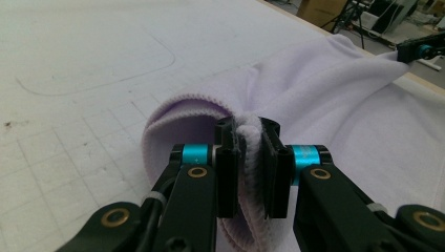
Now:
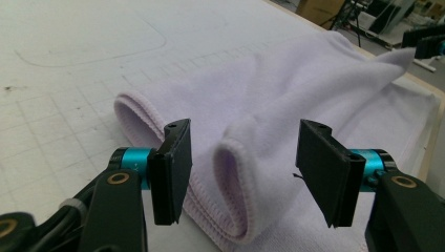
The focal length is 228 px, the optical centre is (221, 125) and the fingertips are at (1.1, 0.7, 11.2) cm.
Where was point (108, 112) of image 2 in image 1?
[118, 147]
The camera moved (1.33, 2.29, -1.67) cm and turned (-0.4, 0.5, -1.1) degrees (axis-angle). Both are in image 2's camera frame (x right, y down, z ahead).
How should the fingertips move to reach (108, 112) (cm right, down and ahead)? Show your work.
Match in image 1: (118, 147)
Lens distortion: small
Without the rotation = (118, 147) rotated by (0.4, -0.5, 1.1) degrees = (115, 143)
Parallax in y = 143 - 112 = 31 px
Pixels from centre = 143 - 125 = 18 px
Depth = (focal length · move down - pixels from centre · move ahead) / parallax = (228 · 2.29 - 18 · (-1.67)) / 31 = (522.12 - (-30.06)) / 31 = 552.18 / 31 = 17.8 cm
Right of the camera = (x - centre x) · depth / focal length = (108 - 221) · 17.8 / 228 = -8.8 cm
Down from the camera = (y - centre y) · depth / focal length = (112 - 125) · 17.8 / 228 = -1.0 cm
Offset = (right, down, depth) - fingertips = (-8.8, -1.0, 17.8) - (1.1, 0.7, 11.2) = (-9.9, -1.7, 6.6) cm
Would closing now pinch that exact spot? no
